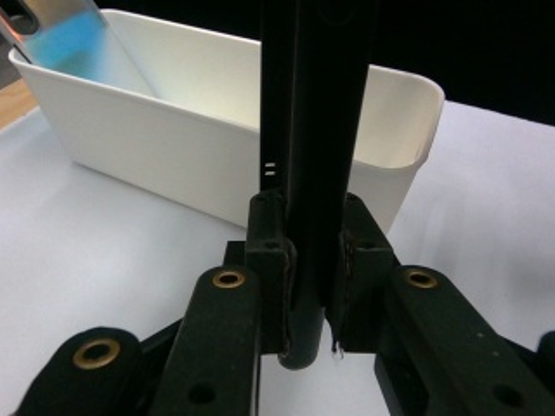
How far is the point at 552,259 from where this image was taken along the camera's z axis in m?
0.26

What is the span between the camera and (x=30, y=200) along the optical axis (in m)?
0.29

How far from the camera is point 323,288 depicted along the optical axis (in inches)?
3.47

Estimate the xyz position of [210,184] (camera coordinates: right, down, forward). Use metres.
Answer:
(-0.044, -0.015, 0.245)

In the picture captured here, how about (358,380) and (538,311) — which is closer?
(358,380)

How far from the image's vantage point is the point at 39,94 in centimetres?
25.6

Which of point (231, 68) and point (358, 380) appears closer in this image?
point (358, 380)

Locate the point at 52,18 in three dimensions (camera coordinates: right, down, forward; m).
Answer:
(-0.161, -0.136, 0.263)

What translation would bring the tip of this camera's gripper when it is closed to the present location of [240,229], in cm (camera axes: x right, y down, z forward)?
(-3.4, 1.3, 16.0)

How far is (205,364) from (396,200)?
0.17 metres

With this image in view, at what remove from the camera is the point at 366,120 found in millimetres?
272

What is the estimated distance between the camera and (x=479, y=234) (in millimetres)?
277

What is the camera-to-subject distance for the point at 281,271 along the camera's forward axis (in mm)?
78

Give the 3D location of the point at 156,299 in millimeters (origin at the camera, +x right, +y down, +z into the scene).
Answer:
(-76, 57, 233)

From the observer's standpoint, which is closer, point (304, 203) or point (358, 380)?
point (304, 203)

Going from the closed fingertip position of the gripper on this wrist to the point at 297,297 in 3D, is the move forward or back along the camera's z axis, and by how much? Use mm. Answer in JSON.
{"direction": "back", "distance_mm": 22}

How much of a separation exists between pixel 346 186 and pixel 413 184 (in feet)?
0.83

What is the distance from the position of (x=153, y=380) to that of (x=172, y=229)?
21.4cm

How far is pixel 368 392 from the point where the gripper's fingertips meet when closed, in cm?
13.8

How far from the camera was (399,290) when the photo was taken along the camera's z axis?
0.07 m

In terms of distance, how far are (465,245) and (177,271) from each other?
20.1 cm

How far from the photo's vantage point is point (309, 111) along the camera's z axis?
65 mm

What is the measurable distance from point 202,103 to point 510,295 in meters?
0.27

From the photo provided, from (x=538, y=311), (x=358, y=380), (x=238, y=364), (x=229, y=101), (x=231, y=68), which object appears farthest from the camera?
(x=229, y=101)

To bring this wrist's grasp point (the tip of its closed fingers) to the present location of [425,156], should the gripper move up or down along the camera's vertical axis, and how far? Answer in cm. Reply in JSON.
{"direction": "up", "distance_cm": 2.7}

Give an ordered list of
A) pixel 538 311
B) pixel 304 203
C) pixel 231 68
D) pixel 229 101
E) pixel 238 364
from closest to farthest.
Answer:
pixel 238 364, pixel 304 203, pixel 538 311, pixel 231 68, pixel 229 101

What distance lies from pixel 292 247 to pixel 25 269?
237 millimetres
